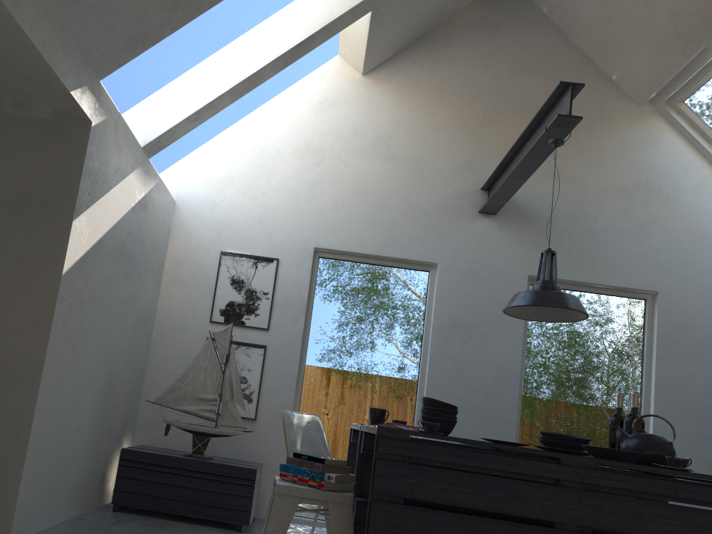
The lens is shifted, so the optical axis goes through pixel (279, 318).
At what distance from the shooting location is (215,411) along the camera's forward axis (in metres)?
4.22

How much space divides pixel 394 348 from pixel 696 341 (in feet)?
7.38

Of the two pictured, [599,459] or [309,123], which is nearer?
[599,459]

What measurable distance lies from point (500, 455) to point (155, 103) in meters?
3.07

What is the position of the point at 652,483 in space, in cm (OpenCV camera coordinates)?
(136, 61, 224)

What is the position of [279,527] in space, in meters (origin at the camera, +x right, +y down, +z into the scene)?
(-0.02, 0.86, 2.50)

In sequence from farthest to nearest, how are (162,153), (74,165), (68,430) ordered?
(162,153)
(68,430)
(74,165)

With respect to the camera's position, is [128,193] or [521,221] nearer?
[128,193]

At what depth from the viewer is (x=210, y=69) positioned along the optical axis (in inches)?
159

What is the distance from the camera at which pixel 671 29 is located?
166 inches

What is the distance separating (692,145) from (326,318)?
3.23 meters

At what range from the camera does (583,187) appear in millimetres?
4821

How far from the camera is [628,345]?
15.4 ft

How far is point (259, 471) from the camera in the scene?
13.7ft

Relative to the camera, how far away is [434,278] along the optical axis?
482 centimetres

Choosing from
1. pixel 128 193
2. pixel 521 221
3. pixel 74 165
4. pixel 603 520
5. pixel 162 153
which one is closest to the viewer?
pixel 603 520

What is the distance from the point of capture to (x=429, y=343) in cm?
472

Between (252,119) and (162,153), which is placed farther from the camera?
(162,153)

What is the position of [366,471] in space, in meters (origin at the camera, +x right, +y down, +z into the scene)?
(0.42, 0.76, 3.03)

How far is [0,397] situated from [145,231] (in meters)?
1.72

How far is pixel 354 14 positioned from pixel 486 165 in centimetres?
159

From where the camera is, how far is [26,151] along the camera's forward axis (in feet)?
10.3

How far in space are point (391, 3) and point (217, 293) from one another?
2.48 metres
